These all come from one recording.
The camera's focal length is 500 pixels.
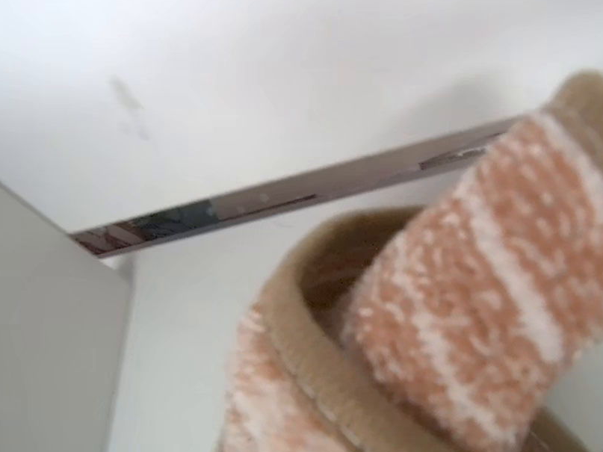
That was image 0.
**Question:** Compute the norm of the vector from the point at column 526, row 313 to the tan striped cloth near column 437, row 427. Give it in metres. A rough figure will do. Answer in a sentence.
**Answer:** Between the point at column 526, row 313 and the tan striped cloth near column 437, row 427, the distance is 0.02 m.

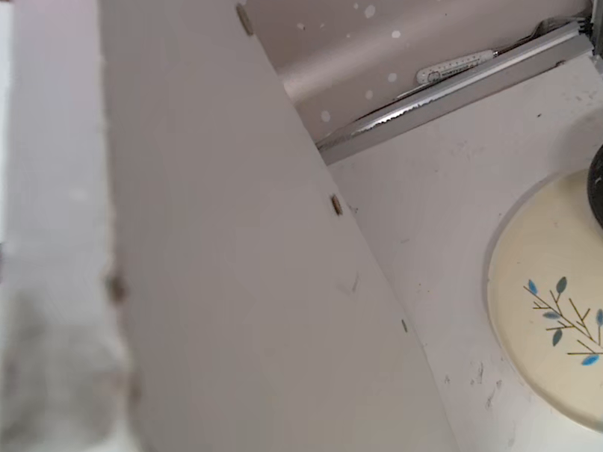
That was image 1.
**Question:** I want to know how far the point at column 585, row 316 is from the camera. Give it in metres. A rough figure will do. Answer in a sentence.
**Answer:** The scene depth at the point at column 585, row 316 is 0.35 m.

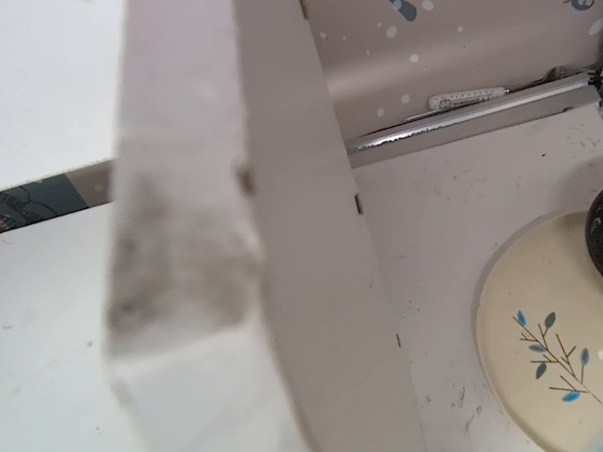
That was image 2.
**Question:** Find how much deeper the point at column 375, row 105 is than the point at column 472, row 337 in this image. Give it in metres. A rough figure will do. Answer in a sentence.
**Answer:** The distance from the camera to the point at column 375, row 105 minus the distance to the point at column 472, row 337 comes out to 0.16 m.

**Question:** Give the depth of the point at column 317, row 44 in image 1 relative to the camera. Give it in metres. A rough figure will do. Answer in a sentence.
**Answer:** The point at column 317, row 44 in image 1 sits 0.50 m from the camera.

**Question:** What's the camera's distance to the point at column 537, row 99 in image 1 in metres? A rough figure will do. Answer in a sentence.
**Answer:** The scene depth at the point at column 537, row 99 in image 1 is 0.46 m.

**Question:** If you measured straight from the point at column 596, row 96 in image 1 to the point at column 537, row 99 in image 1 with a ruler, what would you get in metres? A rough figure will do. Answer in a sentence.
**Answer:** The segment joining the point at column 596, row 96 in image 1 and the point at column 537, row 99 in image 1 has a length of 0.05 m.

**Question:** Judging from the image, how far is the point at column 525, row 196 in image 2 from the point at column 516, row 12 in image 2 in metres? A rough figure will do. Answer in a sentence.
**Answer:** From the point at column 525, row 196 in image 2 to the point at column 516, row 12 in image 2 it is 0.17 m.

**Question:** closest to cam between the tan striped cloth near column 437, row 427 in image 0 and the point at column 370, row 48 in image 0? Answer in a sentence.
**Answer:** Between the tan striped cloth near column 437, row 427 in image 0 and the point at column 370, row 48 in image 0, the one that comes first in depth is the tan striped cloth near column 437, row 427 in image 0.

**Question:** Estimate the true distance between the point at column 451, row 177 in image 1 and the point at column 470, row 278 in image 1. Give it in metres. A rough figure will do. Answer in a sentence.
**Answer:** The actual distance between the point at column 451, row 177 in image 1 and the point at column 470, row 278 in image 1 is close to 0.10 m.

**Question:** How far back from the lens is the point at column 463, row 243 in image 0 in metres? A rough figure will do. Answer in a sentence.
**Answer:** Relative to the camera, the point at column 463, row 243 in image 0 sits at a depth of 0.07 m.

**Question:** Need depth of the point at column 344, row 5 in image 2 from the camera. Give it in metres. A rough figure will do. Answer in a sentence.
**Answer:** The depth of the point at column 344, row 5 in image 2 is 0.47 m.

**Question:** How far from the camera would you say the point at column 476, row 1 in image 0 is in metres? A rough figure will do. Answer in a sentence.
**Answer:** The estimated depth of the point at column 476, row 1 in image 0 from the camera is 0.11 m.

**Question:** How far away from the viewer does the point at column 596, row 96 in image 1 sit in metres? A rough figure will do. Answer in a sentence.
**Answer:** The camera is separated from the point at column 596, row 96 in image 1 by 0.44 m.

